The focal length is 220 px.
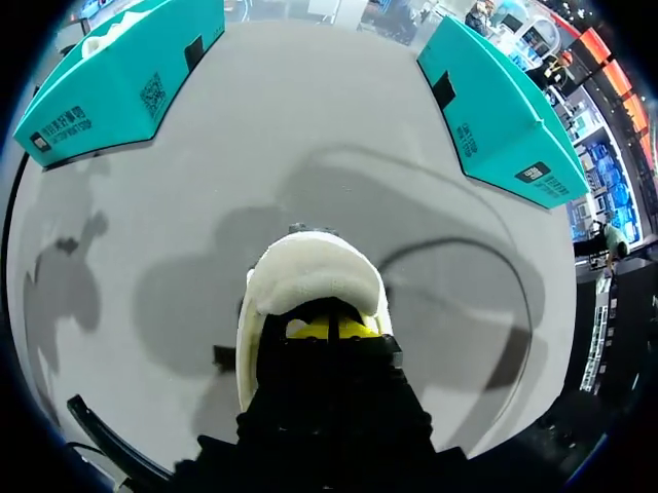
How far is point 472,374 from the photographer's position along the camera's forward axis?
191 mm

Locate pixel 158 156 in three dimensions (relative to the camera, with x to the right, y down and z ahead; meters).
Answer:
(-0.187, -0.086, 0.166)

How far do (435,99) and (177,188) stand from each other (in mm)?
394

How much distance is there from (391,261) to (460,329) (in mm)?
120

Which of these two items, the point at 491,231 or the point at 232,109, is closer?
the point at 232,109

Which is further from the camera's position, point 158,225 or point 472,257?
point 472,257

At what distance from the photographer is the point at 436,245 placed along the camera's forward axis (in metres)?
0.215

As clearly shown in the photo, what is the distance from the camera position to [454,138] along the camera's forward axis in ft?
0.860

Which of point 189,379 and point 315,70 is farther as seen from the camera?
point 315,70

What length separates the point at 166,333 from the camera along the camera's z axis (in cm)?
13.4

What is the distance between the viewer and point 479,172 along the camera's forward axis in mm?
240

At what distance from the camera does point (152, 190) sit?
15.8cm

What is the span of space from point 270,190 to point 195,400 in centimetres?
21.0

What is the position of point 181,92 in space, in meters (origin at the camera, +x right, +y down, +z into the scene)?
(-0.201, -0.191, 0.188)

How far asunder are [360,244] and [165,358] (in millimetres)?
213

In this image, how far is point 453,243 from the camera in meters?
0.222

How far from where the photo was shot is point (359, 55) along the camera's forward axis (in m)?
0.275
